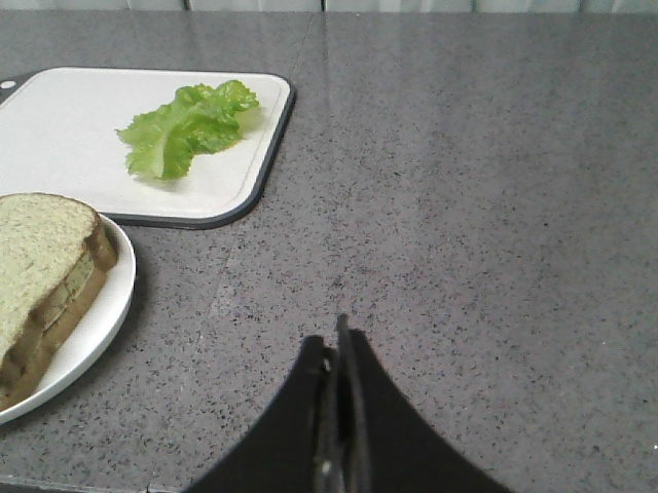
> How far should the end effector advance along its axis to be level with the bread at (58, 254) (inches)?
The bread at (58, 254): 8.1 inches.
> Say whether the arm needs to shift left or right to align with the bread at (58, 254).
Left, no doubt.
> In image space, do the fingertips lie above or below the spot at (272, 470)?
In the photo, the fingertips are above the spot at (272, 470).
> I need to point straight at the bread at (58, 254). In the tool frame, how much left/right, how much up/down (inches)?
You'd move 7.0 inches to the left and 2.2 inches down.
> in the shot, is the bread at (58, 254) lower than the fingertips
No.
